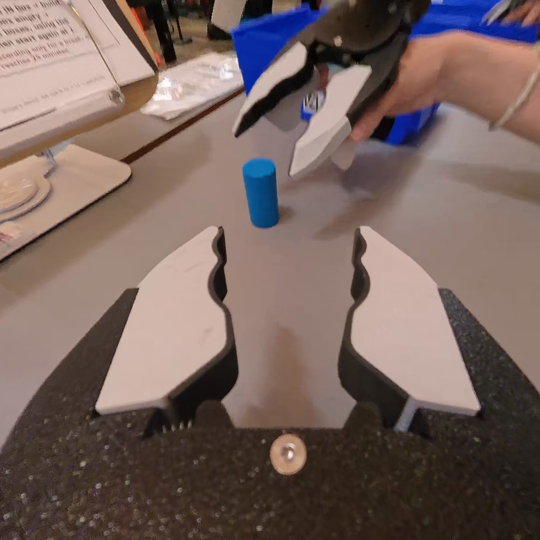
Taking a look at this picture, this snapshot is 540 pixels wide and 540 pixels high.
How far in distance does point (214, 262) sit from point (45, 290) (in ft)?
0.78

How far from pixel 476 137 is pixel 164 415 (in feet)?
1.63

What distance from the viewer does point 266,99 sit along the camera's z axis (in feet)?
0.80

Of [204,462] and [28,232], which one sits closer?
[204,462]

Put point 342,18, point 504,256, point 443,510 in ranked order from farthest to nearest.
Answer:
point 504,256
point 342,18
point 443,510

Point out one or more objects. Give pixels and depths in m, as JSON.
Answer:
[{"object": "stand", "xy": [16, 27], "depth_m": 0.227}, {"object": "cylinder", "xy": [260, 192], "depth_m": 0.263}]

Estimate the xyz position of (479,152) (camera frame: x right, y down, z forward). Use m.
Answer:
(0.277, -0.156, 0.360)

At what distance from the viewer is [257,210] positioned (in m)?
0.28

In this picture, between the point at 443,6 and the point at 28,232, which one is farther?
the point at 443,6

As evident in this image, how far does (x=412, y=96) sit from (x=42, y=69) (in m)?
0.30

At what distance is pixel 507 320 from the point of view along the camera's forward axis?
0.708 ft

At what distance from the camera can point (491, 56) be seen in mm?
218

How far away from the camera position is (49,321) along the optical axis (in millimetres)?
247

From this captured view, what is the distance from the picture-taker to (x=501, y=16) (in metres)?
0.49

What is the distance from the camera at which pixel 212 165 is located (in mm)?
375

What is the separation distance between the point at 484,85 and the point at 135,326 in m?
0.32

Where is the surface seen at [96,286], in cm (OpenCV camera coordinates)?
(-14.8, 1.2, 26.6)

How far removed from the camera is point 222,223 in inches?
12.04
